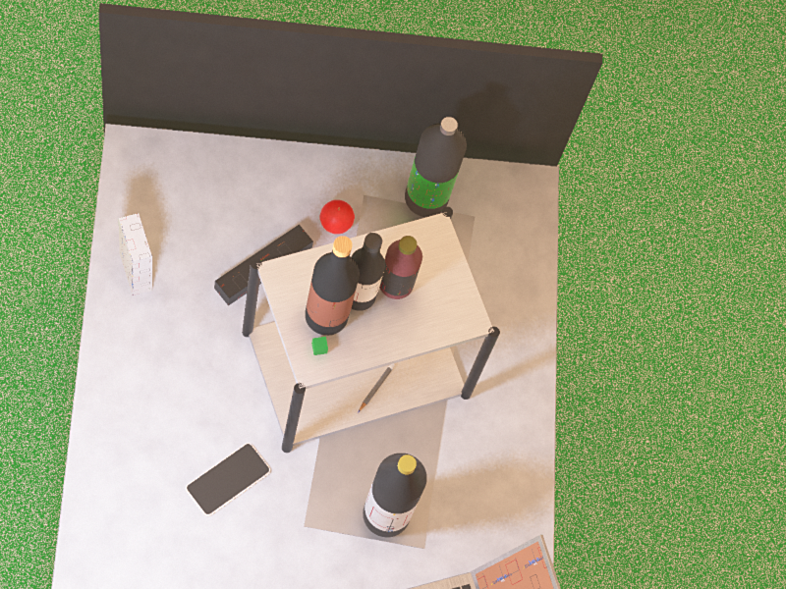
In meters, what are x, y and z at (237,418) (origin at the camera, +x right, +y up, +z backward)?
(-0.290, -0.232, -3.578)

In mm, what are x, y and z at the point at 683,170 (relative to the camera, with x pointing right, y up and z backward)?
(723, 310, -4785)

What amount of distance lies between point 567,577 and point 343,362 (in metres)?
1.270

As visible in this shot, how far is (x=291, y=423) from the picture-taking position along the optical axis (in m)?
3.407

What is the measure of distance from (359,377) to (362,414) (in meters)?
0.074

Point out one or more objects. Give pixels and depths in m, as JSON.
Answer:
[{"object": "box", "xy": [280, 246], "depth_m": 3.679}]

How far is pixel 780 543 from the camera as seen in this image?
14.558ft

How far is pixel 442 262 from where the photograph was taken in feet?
11.112

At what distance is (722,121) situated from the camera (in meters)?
4.852

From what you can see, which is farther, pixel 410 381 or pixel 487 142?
pixel 487 142

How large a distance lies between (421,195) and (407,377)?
1.168 feet

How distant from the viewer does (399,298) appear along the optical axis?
334.9cm

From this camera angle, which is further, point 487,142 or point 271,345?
point 487,142

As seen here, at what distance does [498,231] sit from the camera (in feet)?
12.438

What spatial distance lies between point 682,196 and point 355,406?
4.831 feet

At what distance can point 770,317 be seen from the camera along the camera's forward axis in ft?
15.278

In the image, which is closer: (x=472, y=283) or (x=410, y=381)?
(x=472, y=283)

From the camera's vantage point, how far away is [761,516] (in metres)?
4.457
